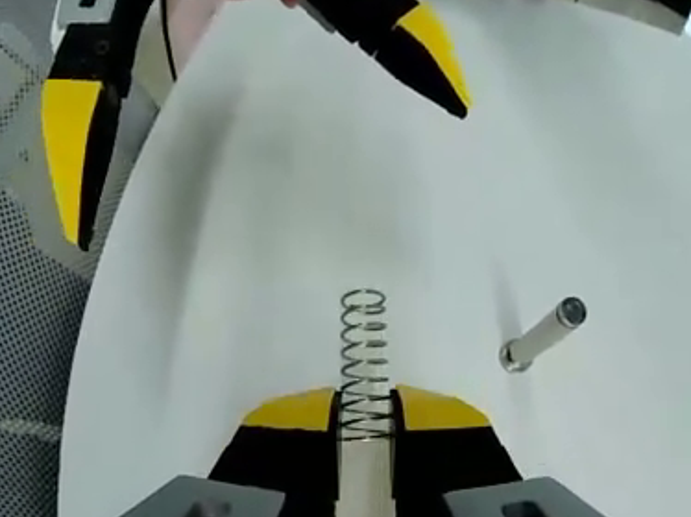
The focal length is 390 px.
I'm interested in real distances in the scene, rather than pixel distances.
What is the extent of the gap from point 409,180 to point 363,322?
9.3cm

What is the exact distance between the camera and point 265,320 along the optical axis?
18.1cm

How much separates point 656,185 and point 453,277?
0.655 feet

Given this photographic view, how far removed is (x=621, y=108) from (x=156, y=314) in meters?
0.402

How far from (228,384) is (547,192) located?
0.698 ft

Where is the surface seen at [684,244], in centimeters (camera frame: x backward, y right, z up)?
(-20.1, 24.1, 0.2)

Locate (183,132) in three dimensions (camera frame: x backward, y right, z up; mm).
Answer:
(-248, -114, 87)

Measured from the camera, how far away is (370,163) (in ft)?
0.762

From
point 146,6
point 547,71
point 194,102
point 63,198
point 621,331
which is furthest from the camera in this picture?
point 547,71

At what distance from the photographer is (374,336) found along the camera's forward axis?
17.7 centimetres

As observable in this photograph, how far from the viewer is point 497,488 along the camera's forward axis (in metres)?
0.058

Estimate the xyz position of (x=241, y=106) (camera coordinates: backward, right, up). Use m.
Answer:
(-0.262, -0.076, 0.109)

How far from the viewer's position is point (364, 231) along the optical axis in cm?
20.7

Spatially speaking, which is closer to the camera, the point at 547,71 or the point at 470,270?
the point at 470,270

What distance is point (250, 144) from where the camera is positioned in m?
0.240

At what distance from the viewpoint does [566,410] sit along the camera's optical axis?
15.5cm

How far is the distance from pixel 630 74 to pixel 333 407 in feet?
1.496

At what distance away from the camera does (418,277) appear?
0.632 ft

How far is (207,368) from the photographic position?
0.168 meters

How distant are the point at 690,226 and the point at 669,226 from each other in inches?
1.05

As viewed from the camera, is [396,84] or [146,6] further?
[396,84]

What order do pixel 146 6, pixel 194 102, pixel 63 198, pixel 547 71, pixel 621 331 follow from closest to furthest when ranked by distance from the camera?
1. pixel 63 198
2. pixel 146 6
3. pixel 621 331
4. pixel 194 102
5. pixel 547 71

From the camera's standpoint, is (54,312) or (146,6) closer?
(146,6)
